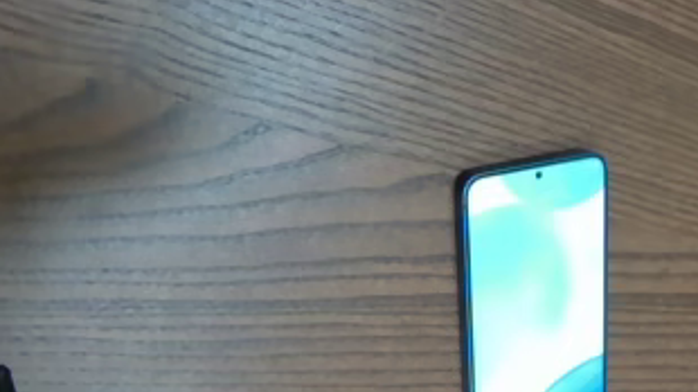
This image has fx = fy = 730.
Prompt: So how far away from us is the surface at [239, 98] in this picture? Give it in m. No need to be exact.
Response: 0.27 m

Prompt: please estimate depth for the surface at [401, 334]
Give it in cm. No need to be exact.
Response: 32 cm

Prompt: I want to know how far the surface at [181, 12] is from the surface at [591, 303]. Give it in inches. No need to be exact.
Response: 9 in

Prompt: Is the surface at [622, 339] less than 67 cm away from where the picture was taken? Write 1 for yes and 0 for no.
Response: 1

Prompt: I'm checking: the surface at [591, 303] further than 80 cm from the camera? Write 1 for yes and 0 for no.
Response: 0

